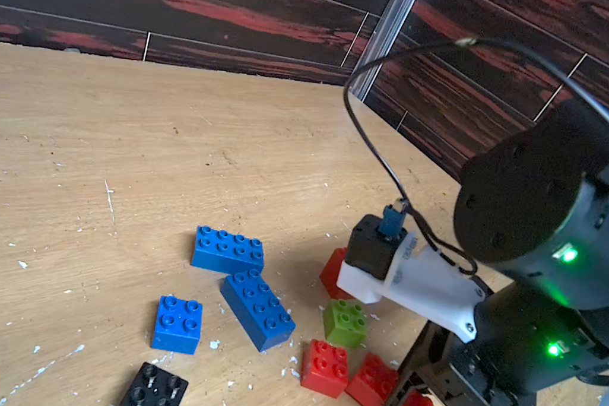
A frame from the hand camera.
Let's figure out how wide the red square located at x=326, y=358 is.
Approximately 1.4 in.
Is the blue square located at x=180, y=313's width bigger than 0.55 in? (Y/N)
Y.
Do you think the lime green square located at x=346, y=323 or the blue square located at x=180, y=313 is closer to the camera?
The blue square.
Estimate how far from the lens the red square located at x=326, y=358 is.
Approximately 12.2 in.
